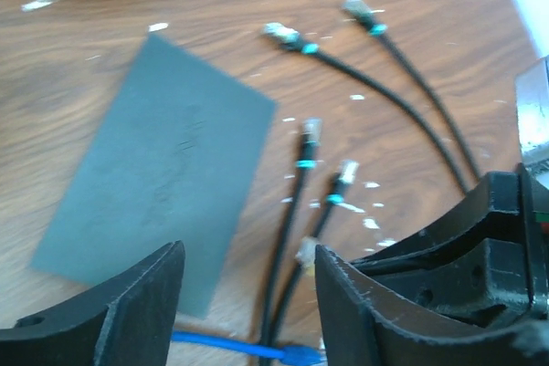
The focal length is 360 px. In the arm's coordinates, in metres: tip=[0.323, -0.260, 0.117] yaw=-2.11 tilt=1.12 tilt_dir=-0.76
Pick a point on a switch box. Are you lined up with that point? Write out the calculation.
Switch box: pixel (157, 176)
Spot straight below the gripper: (199, 259)
Error right in the picture ≈ -0.029 m
Error up in the picture ≈ 0.048 m
Picture right, in the arm's axes = (cos(yaw), sin(yaw)) = (cos(-2.11), sin(-2.11)) = (-0.513, -0.858)
Picture up, in the arm's axes = (-sin(yaw), cos(yaw)) = (0.858, -0.513)
Move = error right × picture right + error up × picture up = -0.029 × (-0.513, -0.858) + 0.048 × (0.858, -0.513) = (0.056, 0.000) m
New position = tip + move = (0.323, -0.260) + (0.056, 0.000) = (0.379, -0.260) m
Length of the move = √(0.056² + 0.000²) = 0.056 m
Lined up (within 0.02 m)? 0.056 ≥ 0.02, so no
